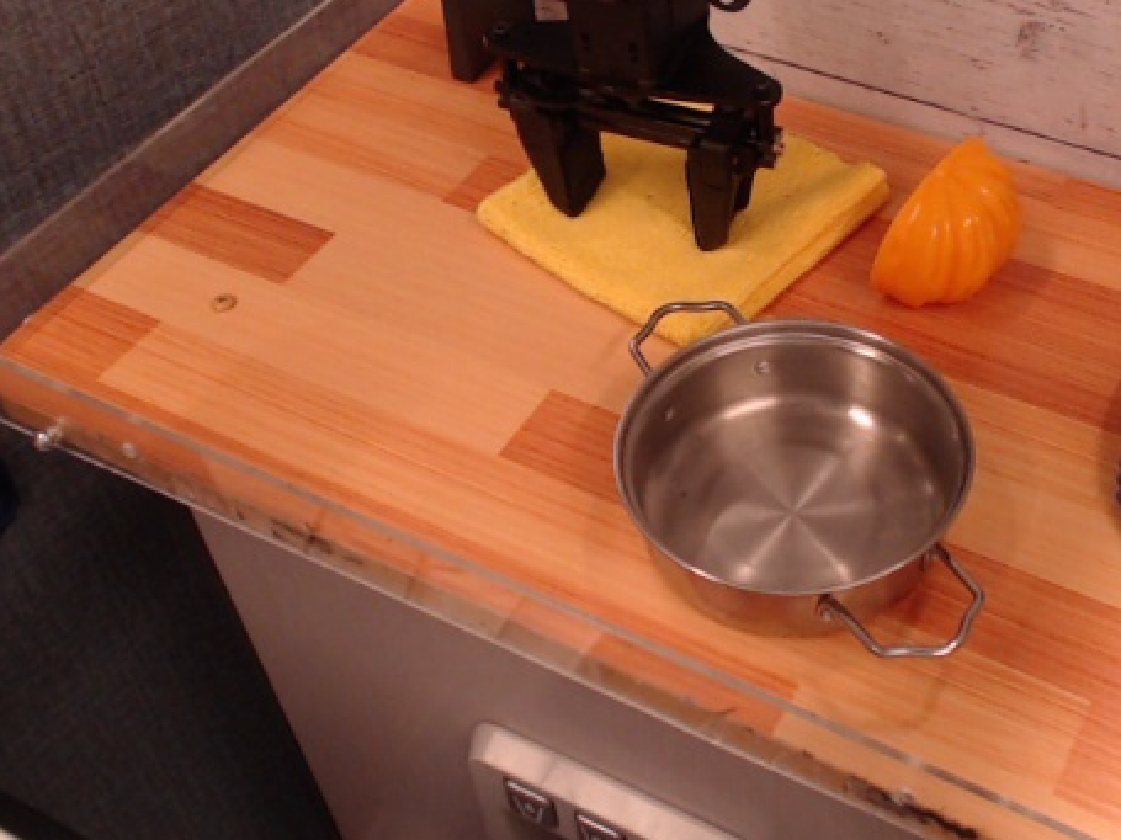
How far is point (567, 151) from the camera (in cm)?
51.7
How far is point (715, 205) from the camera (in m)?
0.494
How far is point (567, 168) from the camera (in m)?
0.521
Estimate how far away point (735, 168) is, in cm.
48.7
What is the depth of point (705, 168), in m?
0.484
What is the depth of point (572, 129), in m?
0.517
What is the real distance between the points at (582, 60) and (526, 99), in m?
0.031
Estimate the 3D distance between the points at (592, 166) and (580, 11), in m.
0.085
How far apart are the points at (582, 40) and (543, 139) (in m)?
0.046
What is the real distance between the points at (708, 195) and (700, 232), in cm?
1.9
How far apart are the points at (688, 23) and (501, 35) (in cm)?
6.4
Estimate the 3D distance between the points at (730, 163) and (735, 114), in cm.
1.6
